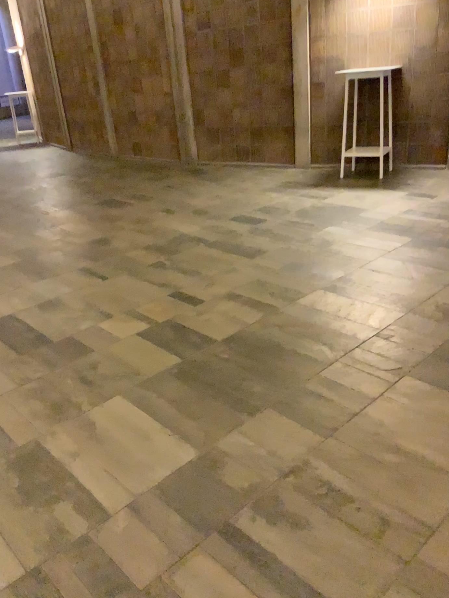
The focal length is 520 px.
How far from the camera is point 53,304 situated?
3.48 meters

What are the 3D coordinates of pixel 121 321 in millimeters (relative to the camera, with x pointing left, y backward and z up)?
(627, -3146, -138)

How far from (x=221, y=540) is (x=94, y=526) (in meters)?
0.43

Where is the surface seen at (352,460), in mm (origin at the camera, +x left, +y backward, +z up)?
(-469, -1906, -591)

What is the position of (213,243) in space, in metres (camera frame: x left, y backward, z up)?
(0.09, -4.39, 0.47)

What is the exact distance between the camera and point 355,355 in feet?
8.44

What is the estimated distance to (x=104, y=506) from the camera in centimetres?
181

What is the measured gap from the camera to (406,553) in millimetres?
1547

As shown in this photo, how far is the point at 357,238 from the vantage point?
4.22m

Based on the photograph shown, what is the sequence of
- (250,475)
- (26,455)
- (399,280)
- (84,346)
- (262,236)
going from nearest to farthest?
1. (250,475)
2. (26,455)
3. (84,346)
4. (399,280)
5. (262,236)

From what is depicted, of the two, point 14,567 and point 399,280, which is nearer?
point 14,567

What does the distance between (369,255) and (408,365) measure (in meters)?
1.52

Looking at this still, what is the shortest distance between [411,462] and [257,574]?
0.71 m

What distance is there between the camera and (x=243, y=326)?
2952mm

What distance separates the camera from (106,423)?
223cm

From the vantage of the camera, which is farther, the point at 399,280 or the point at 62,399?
the point at 399,280

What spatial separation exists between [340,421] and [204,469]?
1.95 feet

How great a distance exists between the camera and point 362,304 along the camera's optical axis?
10.1ft

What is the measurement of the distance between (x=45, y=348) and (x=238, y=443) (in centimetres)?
140

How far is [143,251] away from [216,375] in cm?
209

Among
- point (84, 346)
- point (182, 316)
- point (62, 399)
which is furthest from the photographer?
point (182, 316)

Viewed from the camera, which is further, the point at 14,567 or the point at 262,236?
the point at 262,236

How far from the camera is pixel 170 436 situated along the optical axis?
6.99 feet
